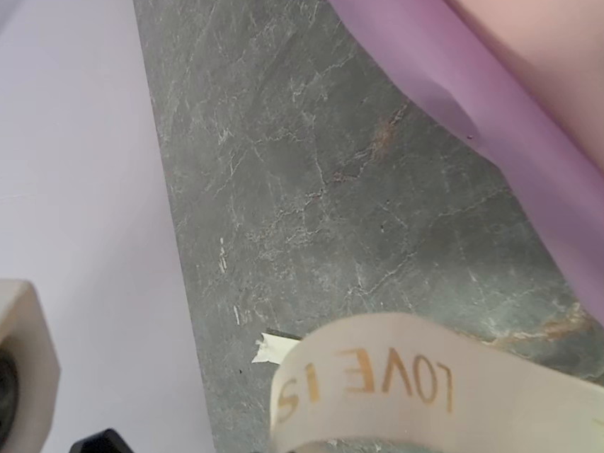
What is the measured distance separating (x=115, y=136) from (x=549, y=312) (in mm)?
555

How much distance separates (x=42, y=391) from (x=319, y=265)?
0.234 metres

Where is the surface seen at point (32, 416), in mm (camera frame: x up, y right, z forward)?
(-34, -51, 89)

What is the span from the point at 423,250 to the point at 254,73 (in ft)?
0.612

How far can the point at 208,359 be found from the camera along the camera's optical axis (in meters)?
0.567

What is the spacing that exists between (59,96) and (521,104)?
601mm

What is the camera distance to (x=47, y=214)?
22.22 inches

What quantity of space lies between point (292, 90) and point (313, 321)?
0.149 m

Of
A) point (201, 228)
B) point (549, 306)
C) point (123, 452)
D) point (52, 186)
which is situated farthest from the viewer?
point (52, 186)

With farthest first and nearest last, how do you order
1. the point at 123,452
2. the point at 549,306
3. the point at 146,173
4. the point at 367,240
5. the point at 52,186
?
the point at 146,173 → the point at 52,186 → the point at 367,240 → the point at 549,306 → the point at 123,452

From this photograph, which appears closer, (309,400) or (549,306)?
(309,400)

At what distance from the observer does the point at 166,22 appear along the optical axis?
49.5cm

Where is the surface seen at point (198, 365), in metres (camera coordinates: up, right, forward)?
(-0.173, -0.140, 0.636)

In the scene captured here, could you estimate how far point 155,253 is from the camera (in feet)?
2.030

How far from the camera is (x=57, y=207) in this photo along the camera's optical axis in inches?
22.44

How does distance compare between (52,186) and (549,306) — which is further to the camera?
(52,186)

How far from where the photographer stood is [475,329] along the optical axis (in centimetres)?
21.8

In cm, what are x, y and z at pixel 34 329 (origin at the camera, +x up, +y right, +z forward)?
(-1.9, -5.3, 9.1)

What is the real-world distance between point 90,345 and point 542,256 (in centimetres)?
54.2

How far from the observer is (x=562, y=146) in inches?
4.27

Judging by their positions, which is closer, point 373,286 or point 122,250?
point 373,286

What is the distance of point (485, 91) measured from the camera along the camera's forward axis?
0.115 m

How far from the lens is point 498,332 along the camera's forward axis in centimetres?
20.7
